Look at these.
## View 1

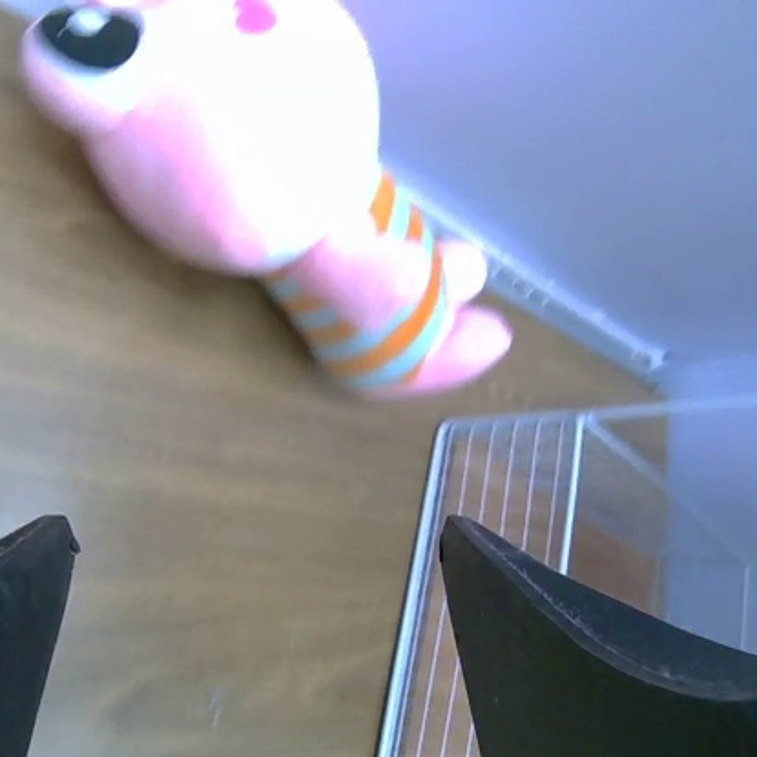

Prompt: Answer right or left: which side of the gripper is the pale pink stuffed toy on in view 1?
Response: Left

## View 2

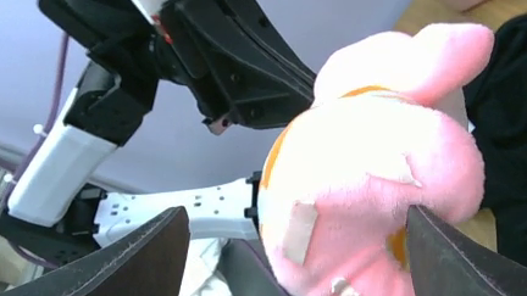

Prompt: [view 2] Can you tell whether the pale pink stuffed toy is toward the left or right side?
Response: Right

